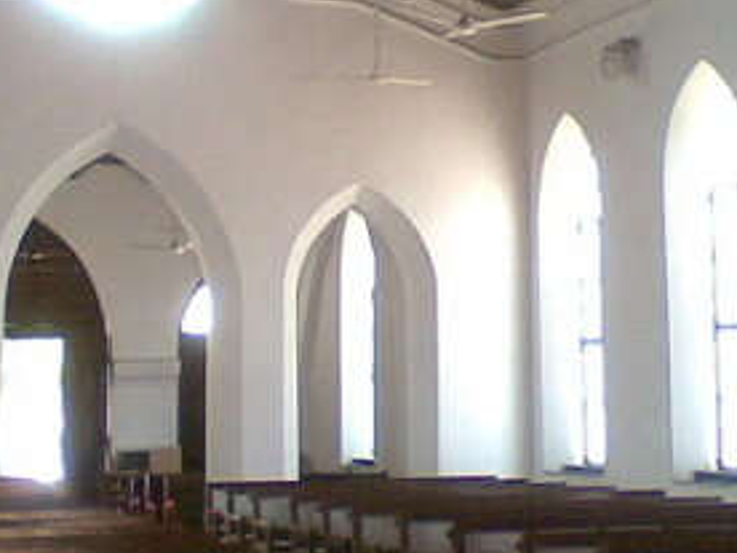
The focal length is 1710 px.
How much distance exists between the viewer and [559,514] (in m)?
9.64

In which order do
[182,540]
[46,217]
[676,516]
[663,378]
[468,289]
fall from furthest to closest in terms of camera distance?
[46,217], [468,289], [663,378], [676,516], [182,540]

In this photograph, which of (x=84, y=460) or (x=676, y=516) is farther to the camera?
(x=84, y=460)

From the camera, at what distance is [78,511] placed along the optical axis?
9908mm

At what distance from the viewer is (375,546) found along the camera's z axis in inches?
388

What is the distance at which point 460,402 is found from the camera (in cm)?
1562

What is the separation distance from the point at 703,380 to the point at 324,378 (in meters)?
8.56

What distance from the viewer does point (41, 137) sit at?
14536mm

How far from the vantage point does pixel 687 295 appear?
1331 cm

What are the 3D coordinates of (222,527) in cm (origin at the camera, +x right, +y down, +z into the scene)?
(-113, 196, 1339)

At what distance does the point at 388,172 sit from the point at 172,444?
6.81m

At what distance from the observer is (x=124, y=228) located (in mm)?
21094

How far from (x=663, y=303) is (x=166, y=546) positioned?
665 cm

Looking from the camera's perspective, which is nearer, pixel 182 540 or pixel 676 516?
pixel 182 540

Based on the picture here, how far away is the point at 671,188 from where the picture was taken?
43.8 ft

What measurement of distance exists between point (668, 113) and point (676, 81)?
0.26 meters

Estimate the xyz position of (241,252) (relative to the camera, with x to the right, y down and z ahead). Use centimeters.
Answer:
(-111, -21, 1497)

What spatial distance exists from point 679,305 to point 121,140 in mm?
5071

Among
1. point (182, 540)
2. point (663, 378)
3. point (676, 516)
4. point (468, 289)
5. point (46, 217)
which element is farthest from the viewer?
point (46, 217)

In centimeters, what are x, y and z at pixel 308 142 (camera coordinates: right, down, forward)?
(-54, -119, 1527)

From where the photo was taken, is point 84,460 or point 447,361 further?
point 84,460

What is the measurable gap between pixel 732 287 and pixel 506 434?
3423mm

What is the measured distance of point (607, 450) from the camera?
1412cm
